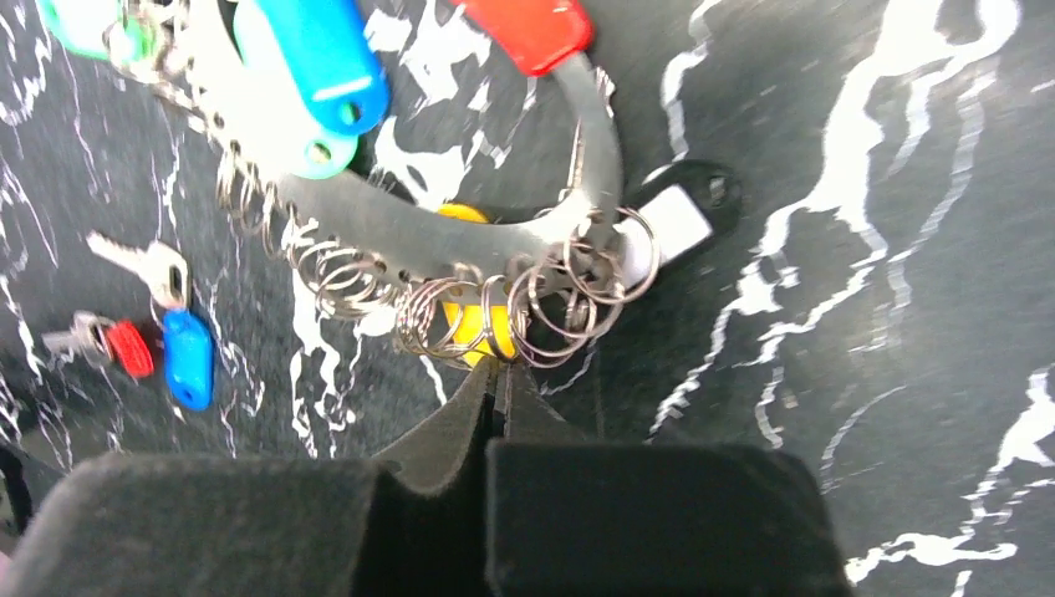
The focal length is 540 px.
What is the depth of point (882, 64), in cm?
10.4
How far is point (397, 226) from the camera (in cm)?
14.9
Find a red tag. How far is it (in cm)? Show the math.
Pixel: (126, 342)
Edge pixels: (117, 324), (144, 377)
Apparent size = √((144 - 117)² + (377 - 324)²) = 59 px
Physical size ≈ 2.4 cm
Depth = focal length · physical size / apparent size = 540 · 2.4 / 59 = 22.0 cm
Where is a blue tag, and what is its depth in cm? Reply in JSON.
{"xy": [188, 341], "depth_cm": 20.6}
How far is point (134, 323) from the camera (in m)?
0.222
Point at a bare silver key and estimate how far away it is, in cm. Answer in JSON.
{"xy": [82, 341], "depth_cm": 23.6}
